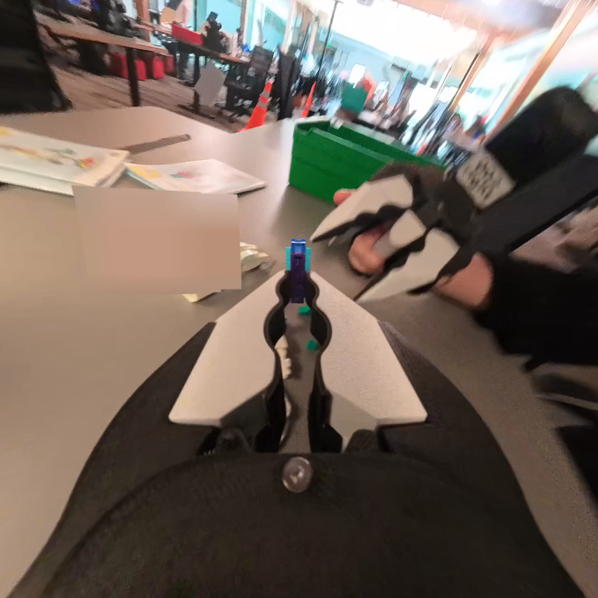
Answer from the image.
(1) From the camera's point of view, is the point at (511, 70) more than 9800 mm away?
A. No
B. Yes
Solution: A
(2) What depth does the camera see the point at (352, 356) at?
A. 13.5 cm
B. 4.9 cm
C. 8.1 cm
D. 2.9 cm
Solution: C
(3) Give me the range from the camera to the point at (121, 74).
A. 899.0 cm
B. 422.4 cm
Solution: B
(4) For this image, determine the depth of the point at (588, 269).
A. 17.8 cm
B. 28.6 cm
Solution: B
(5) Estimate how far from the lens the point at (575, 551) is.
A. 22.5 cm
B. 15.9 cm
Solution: B
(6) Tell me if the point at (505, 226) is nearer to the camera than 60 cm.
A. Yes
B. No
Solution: B
